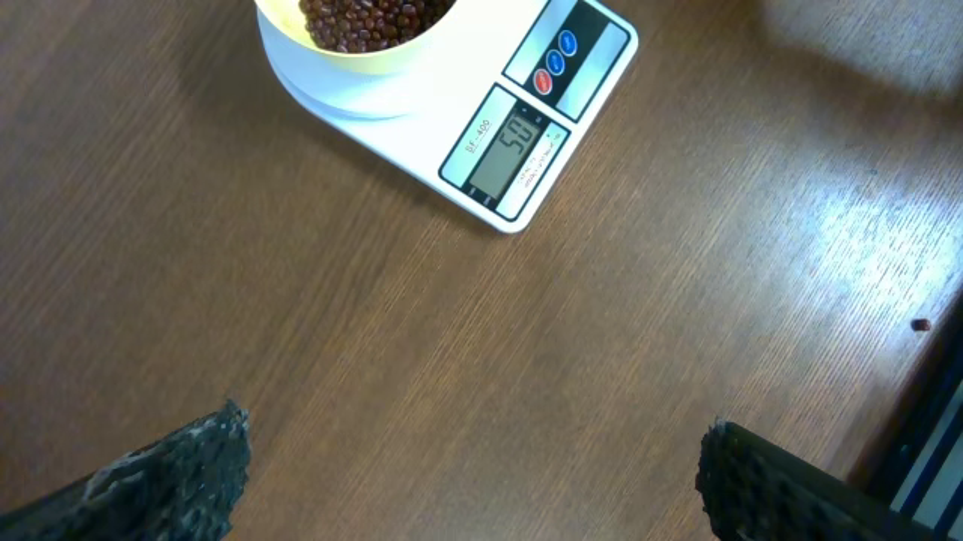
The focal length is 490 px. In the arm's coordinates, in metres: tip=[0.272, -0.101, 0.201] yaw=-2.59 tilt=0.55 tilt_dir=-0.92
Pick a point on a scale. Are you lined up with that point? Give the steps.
Scale: pixel (476, 120)
Going straight down, the gripper lands at: (501, 357)
Offset right in the image ≈ -0.016 m
Offset up in the image ≈ 0.142 m
Image right, in the arm's axes = (cos(yaw), sin(yaw)) = (cos(-2.59), sin(-2.59)) = (-0.852, -0.524)
Image up, in the arm's axes = (-sin(yaw), cos(yaw)) = (0.524, -0.852)
Move = offset right × image right + offset up × image up = -0.016 × (-0.852, -0.524) + 0.142 × (0.524, -0.852) = (0.088, -0.113) m
Target = tip + move = (0.272, -0.101) + (0.088, -0.113) = (0.360, -0.214) m
Length of the move = √(0.088² + (-0.113)²) = 0.143 m
Lined up (within 0.02 m)? 0.143 ≥ 0.02, so no
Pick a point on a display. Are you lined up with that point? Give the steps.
Display: pixel (516, 137)
Going straight down, the gripper lands at: (501, 357)
Offset right in the image ≈ 0.010 m
Offset up in the image ≈ 0.134 m
Image right, in the arm's axes = (cos(yaw), sin(yaw)) = (cos(-2.59), sin(-2.59)) = (-0.852, -0.524)
Image up, in the arm's axes = (-sin(yaw), cos(yaw)) = (0.524, -0.852)
Move = offset right × image right + offset up × image up = 0.010 × (-0.852, -0.524) + 0.134 × (0.524, -0.852) = (0.062, -0.119) m
Target = tip + move = (0.272, -0.101) + (0.062, -0.119) = (0.334, -0.220) m
Length of the move = √(0.062² + (-0.119)²) = 0.134 m
Lined up (within 0.02 m)? 0.134 ≥ 0.02, so no
